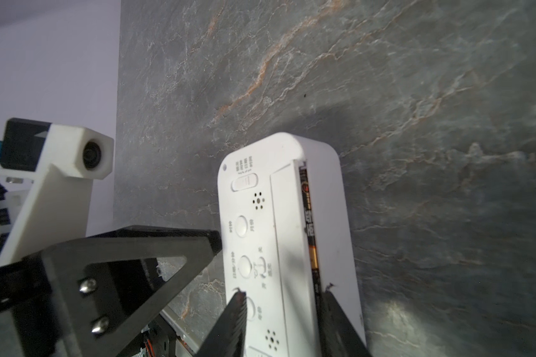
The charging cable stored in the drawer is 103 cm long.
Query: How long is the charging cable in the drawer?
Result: 103 cm
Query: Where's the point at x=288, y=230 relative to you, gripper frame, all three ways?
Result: Right 3 mm; up 27 mm; forward 16 mm
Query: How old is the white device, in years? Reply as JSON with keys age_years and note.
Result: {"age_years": null, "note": "can't tell the age from the photo"}
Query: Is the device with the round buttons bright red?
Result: No, it's white.
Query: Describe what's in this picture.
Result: A white handheld device with round buttons and a long panel lies on a grey marbled surface, with black gripper fingers at the bottom edge and a black bracket and small camera on the left.
